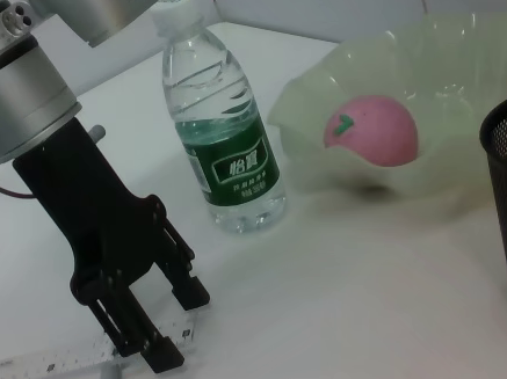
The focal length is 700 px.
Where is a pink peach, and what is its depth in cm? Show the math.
Position in the image: (370, 130)
Opposite edges: (336, 113), (417, 144)
Span in the image = sqrt((417 - 336)^2 + (144 - 113)^2) = 87 px
True span ≈ 5.9 cm
Depth = focal length * true span / span in the image = 700 * 5.9 / 87 = 47.5 cm
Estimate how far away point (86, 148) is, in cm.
37.5
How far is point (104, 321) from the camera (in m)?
0.39
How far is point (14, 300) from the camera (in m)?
0.56
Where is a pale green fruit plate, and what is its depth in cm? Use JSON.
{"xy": [450, 58], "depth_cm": 57.6}
